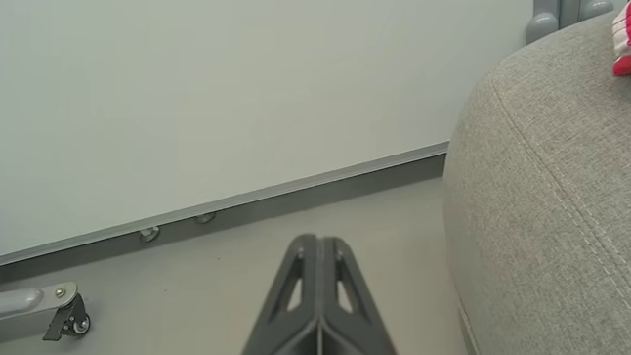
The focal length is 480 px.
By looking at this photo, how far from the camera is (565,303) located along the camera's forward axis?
23.8 centimetres

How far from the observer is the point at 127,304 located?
74.4 centimetres

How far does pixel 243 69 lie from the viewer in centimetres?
64.0

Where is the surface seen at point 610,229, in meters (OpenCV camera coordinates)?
(0.143, 0.025, 0.232)

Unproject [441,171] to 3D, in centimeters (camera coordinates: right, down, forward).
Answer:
(20.8, -0.8, 80.0)

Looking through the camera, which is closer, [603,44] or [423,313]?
[603,44]

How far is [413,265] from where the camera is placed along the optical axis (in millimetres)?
663

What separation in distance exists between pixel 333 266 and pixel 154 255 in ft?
2.600

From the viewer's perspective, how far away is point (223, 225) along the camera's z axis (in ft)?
2.739

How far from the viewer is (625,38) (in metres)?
0.266

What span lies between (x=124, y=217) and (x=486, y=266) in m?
0.622

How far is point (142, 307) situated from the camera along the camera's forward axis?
2.403 feet

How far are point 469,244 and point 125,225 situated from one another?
604mm

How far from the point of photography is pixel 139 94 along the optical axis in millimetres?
648

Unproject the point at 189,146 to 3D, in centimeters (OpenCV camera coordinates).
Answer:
(-18.4, -4.5, 70.3)

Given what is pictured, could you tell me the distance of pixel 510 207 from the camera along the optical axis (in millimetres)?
297

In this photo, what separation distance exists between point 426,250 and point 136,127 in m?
0.447

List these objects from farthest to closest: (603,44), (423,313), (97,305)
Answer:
(97,305) > (423,313) > (603,44)

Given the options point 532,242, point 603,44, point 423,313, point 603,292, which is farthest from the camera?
point 423,313

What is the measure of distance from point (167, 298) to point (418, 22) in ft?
1.773

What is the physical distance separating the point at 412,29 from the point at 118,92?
1.300ft

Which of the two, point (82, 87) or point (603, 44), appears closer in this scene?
point (603, 44)

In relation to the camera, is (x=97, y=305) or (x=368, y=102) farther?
(x=97, y=305)
